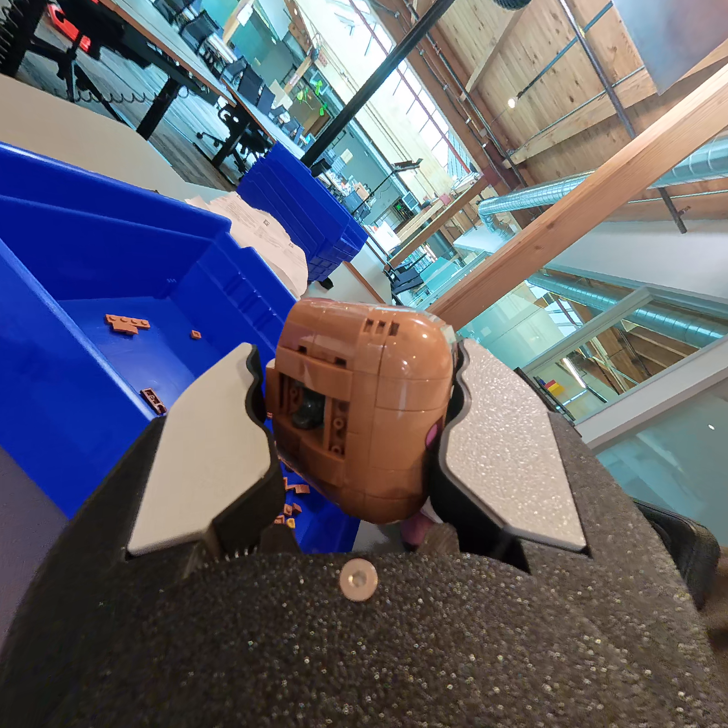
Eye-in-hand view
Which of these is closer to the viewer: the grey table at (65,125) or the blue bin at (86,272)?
blue bin

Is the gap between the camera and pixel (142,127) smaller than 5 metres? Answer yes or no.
yes

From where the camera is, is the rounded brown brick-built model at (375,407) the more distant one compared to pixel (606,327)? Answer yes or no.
no

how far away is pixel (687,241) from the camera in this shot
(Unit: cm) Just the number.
276.0

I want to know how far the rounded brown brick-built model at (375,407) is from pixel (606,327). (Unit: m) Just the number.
3.496

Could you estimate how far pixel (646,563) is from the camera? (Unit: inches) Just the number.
2.2

